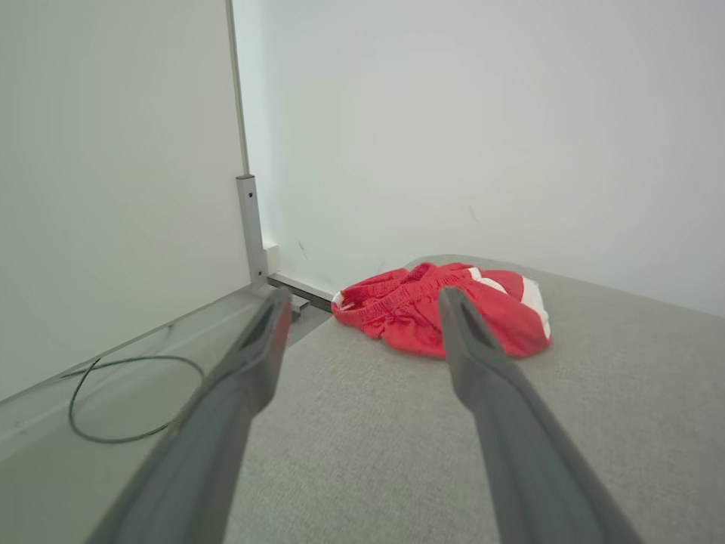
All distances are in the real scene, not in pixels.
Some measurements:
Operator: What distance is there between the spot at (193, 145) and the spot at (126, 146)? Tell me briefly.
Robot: ~14.6 centimetres
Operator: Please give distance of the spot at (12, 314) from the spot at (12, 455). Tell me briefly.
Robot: Approximately 28.1 centimetres.
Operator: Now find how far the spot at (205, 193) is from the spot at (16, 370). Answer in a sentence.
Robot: My estimate is 51.6 centimetres.
